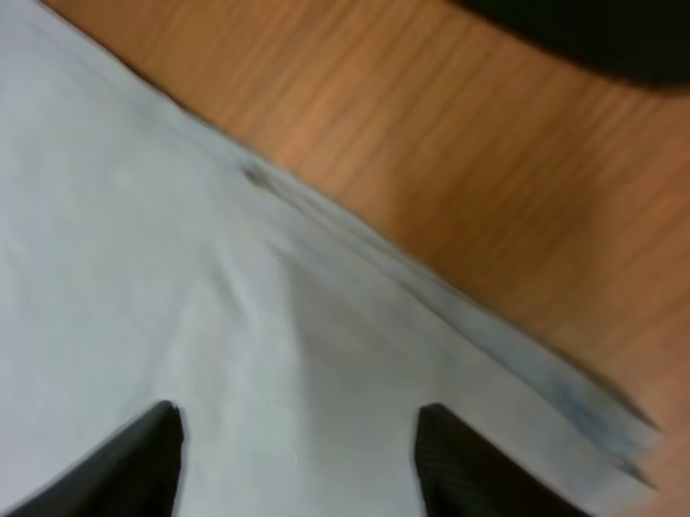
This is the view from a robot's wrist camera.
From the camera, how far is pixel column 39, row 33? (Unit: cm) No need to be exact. Pixel column 39, row 33 sits about 17 cm away.
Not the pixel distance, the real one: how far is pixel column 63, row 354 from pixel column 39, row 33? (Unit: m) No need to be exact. Close to 0.13 m.
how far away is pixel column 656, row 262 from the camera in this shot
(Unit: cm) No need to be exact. Depth: 17 cm.
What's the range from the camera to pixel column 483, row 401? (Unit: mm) I'd say 178 mm.
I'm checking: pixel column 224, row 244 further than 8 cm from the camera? yes
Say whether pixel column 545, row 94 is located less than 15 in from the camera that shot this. yes
